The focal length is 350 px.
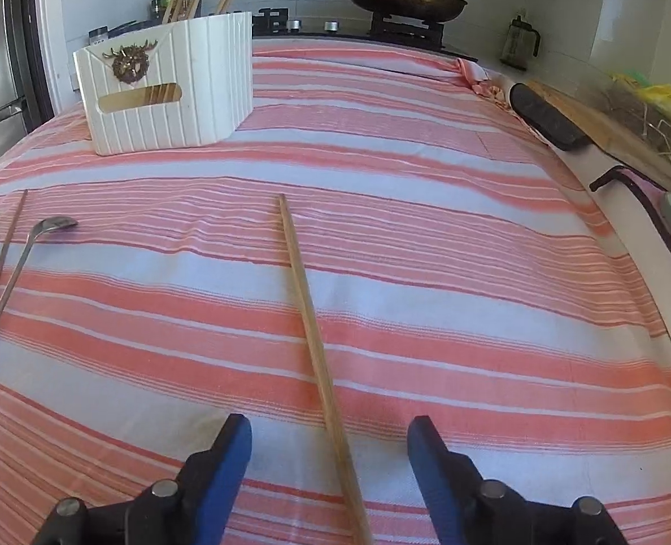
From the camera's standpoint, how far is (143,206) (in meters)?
0.221

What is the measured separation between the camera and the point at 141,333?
14.4cm

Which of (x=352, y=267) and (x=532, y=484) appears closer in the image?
(x=532, y=484)

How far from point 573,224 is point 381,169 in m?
0.164

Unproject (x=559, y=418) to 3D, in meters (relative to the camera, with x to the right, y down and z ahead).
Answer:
(0.104, 0.062, 0.125)

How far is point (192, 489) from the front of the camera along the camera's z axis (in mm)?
65

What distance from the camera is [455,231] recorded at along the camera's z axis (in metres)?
0.216

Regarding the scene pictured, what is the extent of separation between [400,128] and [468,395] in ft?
0.951

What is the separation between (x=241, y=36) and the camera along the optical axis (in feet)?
0.914

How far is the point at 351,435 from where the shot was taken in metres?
0.119

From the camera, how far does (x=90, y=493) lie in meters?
0.087

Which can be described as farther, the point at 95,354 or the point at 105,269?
the point at 105,269

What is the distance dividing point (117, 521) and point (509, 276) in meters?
0.214

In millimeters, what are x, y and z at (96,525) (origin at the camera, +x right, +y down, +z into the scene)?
(-56, 56, 49)

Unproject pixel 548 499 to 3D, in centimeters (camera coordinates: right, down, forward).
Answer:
(8.8, 8.7, 9.8)

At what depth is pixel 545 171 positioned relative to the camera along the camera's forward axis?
308 mm

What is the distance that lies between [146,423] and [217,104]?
10.65 inches

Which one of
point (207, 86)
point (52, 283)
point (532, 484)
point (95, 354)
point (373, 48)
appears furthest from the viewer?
point (373, 48)

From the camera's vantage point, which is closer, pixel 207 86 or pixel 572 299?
pixel 572 299

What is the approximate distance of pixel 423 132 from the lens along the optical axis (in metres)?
0.340

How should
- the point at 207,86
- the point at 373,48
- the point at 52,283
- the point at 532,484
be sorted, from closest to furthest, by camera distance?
the point at 532,484 → the point at 52,283 → the point at 207,86 → the point at 373,48

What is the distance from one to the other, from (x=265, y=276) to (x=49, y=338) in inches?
4.91

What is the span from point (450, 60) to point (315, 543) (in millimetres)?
735
